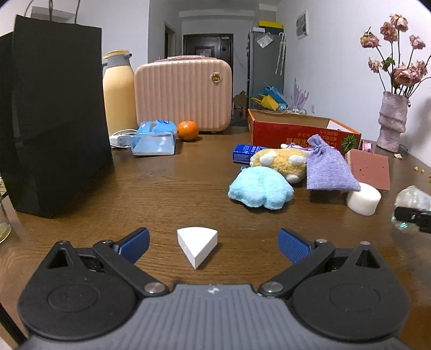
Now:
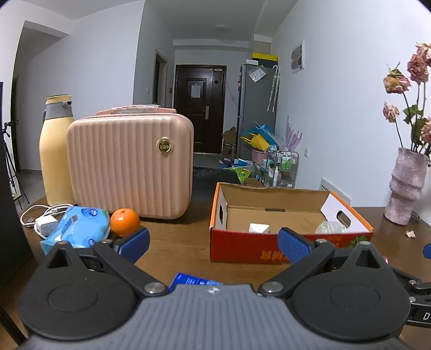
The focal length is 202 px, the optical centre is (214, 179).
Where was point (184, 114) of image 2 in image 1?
hidden
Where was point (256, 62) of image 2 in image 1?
[263, 30]
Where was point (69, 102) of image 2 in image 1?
[130, 54]
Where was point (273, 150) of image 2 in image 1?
[283, 108]
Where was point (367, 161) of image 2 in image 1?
[364, 112]
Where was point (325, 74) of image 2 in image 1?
[327, 40]
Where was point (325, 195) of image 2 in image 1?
[327, 121]
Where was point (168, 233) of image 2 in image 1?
[218, 138]
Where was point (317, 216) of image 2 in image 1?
hidden
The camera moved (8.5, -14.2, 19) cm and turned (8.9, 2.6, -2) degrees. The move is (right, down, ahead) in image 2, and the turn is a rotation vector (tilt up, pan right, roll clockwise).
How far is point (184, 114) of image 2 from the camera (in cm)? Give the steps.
In image 1: hidden, so can't triangulate
Depth by eye ≈ 449.0 cm
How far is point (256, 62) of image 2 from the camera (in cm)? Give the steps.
In image 1: (263, 30)
Lens distortion: too large to triangulate
Depth by eye ≈ 257.4 cm
